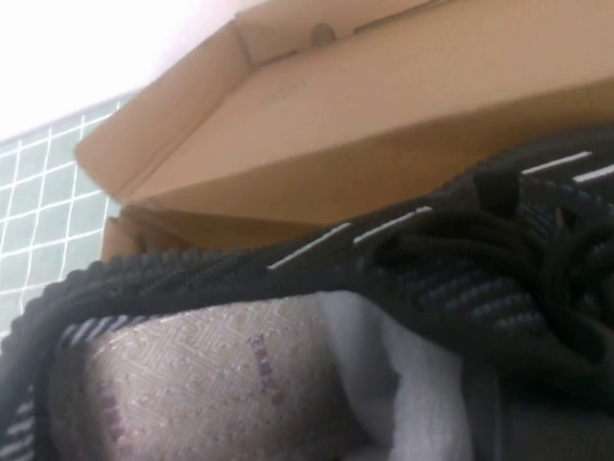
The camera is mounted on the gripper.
Along the optical axis, the point at (27,84) is offset behind the point at (181,21) by 9.2 cm.
The image puts the point at (287,28) at a depth of 45.2 cm.
Along the camera's viewing axis, the point at (62,79) is 54.9 cm out.
Along the camera's viewing axis, the point at (121,38) is 49.1 cm out.
From where the picture was taken, the point at (252,16) is about 44.8 cm away.
Along the camera's viewing axis, the point at (51,57) is 51.7 cm out.
